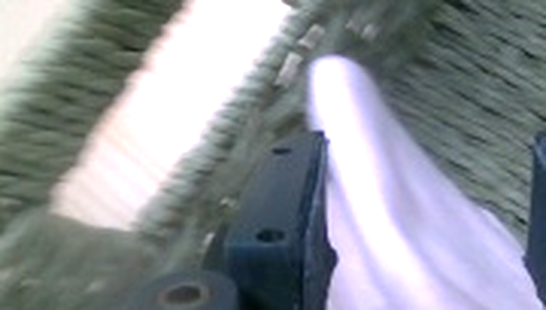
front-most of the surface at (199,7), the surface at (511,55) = surface at (511,55)
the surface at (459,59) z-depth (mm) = 196
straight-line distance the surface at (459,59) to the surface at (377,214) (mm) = 98
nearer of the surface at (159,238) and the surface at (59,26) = surface at (59,26)
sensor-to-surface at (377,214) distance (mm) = 115
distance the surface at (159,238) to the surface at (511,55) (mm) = 114
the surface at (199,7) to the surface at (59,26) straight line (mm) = 148
